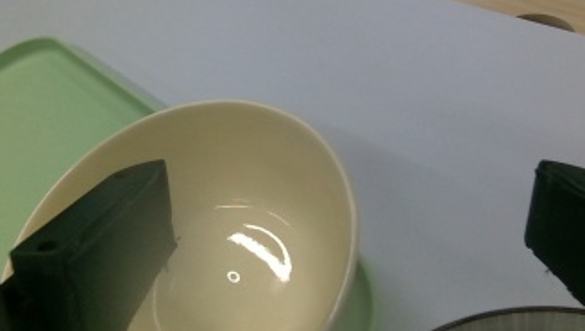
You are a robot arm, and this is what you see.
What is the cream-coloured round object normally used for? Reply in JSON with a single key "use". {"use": "holding or serving food"}
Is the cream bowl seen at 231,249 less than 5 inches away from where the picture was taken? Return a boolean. False
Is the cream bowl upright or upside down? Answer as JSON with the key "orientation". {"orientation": "upright"}
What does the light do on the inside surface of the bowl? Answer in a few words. It makes bright, shiny reflections.
